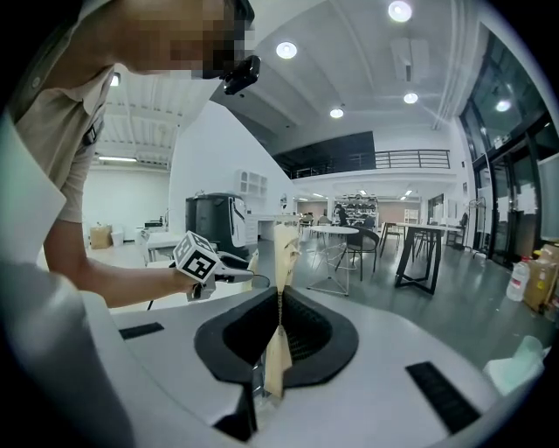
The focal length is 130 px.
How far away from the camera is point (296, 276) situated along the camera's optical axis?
5.345 ft

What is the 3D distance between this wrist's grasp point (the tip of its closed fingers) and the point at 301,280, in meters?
1.602

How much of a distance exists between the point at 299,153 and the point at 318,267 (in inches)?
308.76

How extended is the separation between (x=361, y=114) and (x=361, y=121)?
348 millimetres

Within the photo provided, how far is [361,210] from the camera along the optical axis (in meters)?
5.380

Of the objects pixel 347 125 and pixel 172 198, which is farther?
pixel 347 125

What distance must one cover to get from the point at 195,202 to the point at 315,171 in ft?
22.582

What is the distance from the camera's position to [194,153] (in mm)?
2079

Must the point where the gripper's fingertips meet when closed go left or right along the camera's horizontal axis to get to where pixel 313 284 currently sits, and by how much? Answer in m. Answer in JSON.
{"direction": "right", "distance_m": 0.361}

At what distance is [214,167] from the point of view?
2762mm

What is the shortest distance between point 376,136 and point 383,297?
22.152 feet

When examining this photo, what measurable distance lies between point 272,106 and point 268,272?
23.619ft

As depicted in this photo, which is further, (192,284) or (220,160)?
(220,160)

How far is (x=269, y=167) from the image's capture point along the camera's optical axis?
13.802ft

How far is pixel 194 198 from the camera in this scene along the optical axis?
175.4 cm

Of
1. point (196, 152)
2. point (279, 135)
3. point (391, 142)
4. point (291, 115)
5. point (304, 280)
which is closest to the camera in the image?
point (304, 280)

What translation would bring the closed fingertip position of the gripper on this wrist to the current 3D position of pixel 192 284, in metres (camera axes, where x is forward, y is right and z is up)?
(0.154, -0.208, -0.096)

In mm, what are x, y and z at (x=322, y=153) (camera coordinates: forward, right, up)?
(7522, 2513, 4307)

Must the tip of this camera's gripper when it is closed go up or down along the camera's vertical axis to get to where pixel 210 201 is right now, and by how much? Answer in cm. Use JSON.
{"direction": "up", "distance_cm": 34.0}

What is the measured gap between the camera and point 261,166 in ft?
12.913

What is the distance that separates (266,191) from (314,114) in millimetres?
5278

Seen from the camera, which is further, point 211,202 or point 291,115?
point 291,115

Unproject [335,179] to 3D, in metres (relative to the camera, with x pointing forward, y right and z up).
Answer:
(5.852, 2.530, 2.018)

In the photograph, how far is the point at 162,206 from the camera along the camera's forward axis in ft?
12.200

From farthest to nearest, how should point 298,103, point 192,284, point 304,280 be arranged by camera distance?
point 298,103 → point 304,280 → point 192,284

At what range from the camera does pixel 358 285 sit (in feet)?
4.431

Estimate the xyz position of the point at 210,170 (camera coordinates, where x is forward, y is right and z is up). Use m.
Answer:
(2.702, -1.656, 1.201)
